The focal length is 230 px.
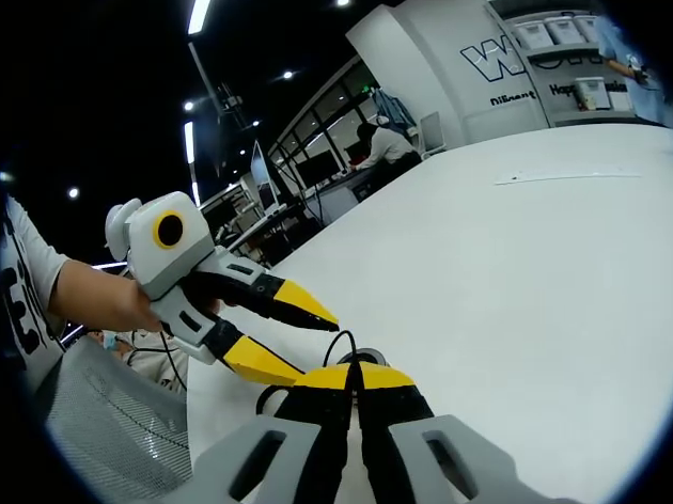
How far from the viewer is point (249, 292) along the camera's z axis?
157 mm

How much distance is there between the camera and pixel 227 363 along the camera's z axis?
0.379ft

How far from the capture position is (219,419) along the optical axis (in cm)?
16.4

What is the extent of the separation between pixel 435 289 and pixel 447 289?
12 mm

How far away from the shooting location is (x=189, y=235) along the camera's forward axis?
5.96 inches

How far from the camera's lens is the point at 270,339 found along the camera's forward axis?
0.868ft

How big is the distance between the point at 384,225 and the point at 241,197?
497.1 cm

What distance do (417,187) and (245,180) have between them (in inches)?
195.62

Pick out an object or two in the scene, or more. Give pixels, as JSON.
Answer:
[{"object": "thin black rubber ring", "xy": [340, 340]}]

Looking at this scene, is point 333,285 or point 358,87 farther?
point 358,87

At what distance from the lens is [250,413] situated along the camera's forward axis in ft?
0.52

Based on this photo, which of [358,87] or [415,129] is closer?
[415,129]

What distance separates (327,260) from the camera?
415 millimetres

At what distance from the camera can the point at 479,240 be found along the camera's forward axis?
213mm

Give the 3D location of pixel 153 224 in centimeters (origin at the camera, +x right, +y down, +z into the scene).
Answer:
(-13.0, -2.0, 12.1)

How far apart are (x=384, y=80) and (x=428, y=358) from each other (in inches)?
106.37

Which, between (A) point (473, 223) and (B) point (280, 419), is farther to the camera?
(A) point (473, 223)

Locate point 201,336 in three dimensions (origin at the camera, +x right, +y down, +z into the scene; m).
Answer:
(-0.089, 0.054, 0.121)
